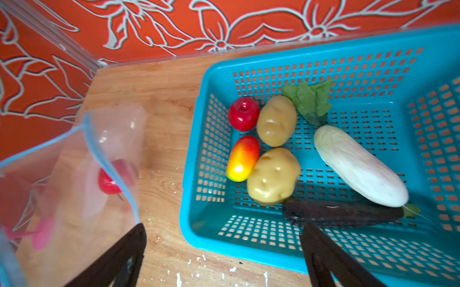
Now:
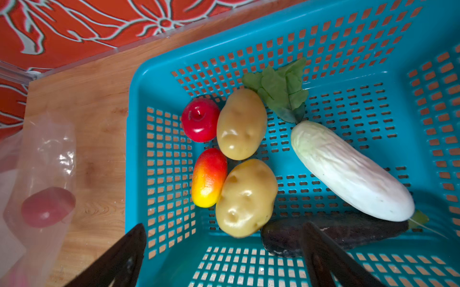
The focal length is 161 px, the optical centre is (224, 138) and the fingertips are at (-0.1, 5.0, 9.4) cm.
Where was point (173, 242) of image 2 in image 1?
[210, 199]
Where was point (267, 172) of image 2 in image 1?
[293, 158]
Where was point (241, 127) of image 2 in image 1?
[279, 120]
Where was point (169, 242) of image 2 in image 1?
[208, 196]
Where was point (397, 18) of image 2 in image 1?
[400, 63]
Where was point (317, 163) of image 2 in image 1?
[334, 154]
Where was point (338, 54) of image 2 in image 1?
[356, 82]
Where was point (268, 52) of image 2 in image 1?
[307, 71]
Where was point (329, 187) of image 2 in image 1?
[342, 175]
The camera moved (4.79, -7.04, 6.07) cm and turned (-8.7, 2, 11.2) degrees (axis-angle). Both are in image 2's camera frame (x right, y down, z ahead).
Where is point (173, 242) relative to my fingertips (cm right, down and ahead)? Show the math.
In image 1: (210, 199)
Lens distortion: small
With the camera's turn undone = (210, 199) rotated by (8.7, -2, -11.2) degrees = (214, 175)
Disparity in y = 175 − 242 = -67 px
Pixels from centre = 175 − 138 = 37 px
Depth = (focal length × move down − pixels from centre × move ahead) / disparity = (161 × (-7.04) − 37 × 6.07) / (-67) = (-1133.44 − 224.59) / (-67) = -1358.03 / (-67) = 20.3 cm
Right of the camera ≈ -6.5 cm
Down from the camera ≈ 12.4 cm
Offset = (right, down, depth) − fingertips = (-6.5, 12.4, 20.3) − (-0.1, 5.0, 9.4) = (-6.4, 7.4, 10.9) cm
Between the fingers? no
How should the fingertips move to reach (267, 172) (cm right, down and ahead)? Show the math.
In image 1: (293, 158)
Lens distortion: small
With the camera's turn undone = (293, 158) rotated by (8.7, -2, -11.2) degrees = (287, 120)
Disparity in y = 120 − 172 = -52 px
Pixels from centre = 120 − 138 = -18 px
Depth = (focal length × move down − pixels from centre × move ahead) / disparity = (161 × (-7.04) − (-18) × 6.07) / (-52) = (-1133.44 − (-109.26)) / (-52) = -1024.18 / (-52) = 19.7 cm
Right of the camera ≈ 5.3 cm
Down from the camera ≈ 3.9 cm
Offset = (right, down, depth) − fingertips = (5.3, 3.9, 19.7) − (-0.1, 5.0, 9.4) = (5.4, -1.1, 10.3) cm
Between the fingers? no
